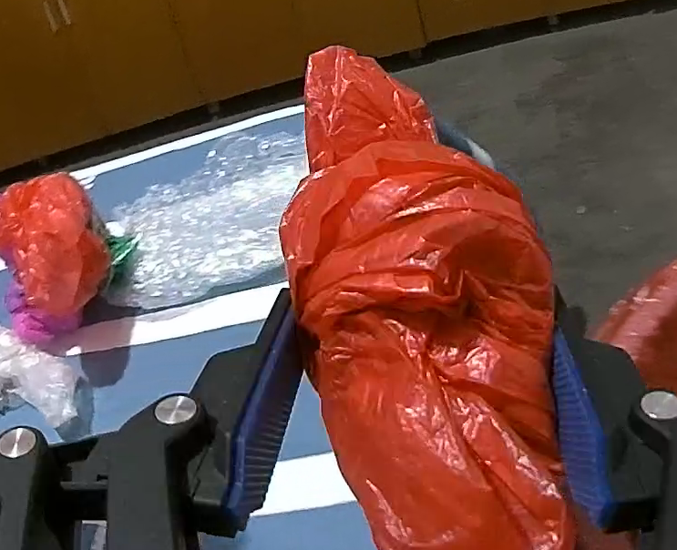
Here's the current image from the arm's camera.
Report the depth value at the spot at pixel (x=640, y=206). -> 1008 millimeters.
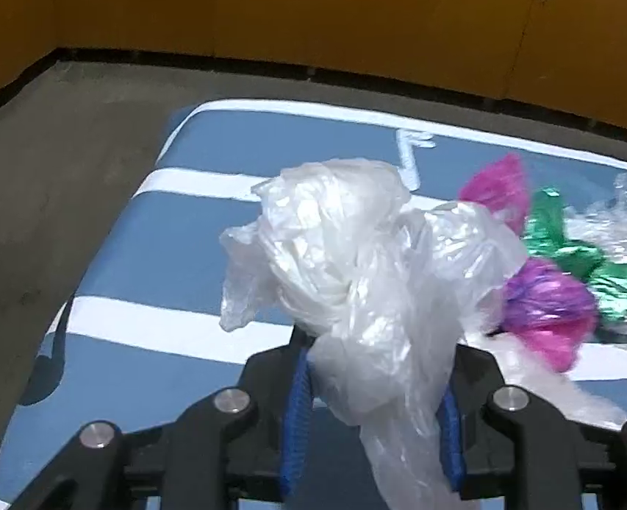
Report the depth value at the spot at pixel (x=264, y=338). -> 238 millimeters.
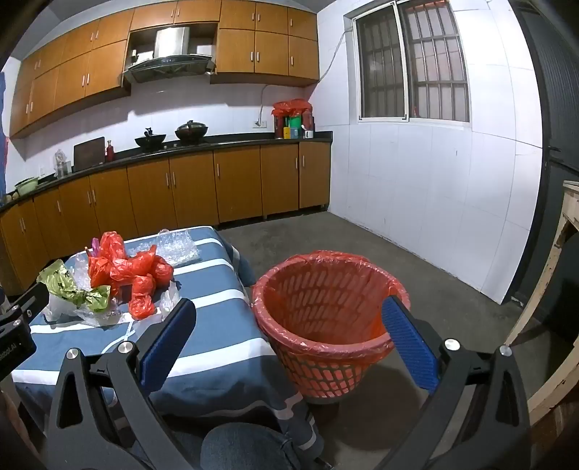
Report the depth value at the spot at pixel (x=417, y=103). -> 1333 millimeters.
